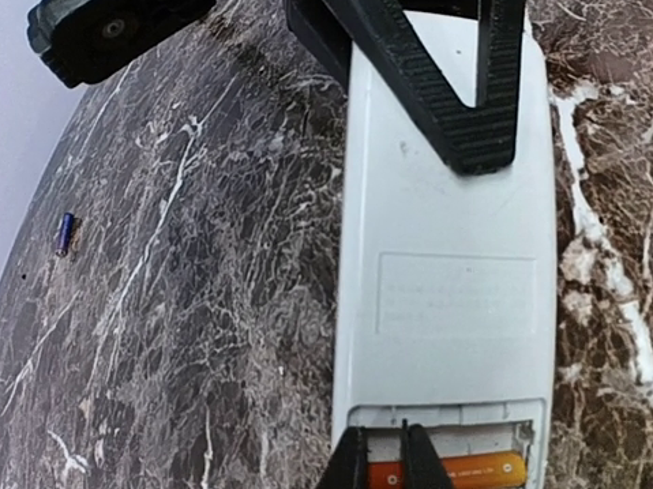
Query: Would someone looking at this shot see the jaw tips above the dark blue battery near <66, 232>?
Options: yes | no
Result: no
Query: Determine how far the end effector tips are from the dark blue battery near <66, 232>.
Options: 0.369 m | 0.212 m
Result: 0.369 m
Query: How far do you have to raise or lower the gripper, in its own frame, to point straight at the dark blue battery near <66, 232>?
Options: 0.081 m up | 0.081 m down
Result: 0.081 m down
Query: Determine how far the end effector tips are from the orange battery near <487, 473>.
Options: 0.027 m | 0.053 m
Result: 0.027 m
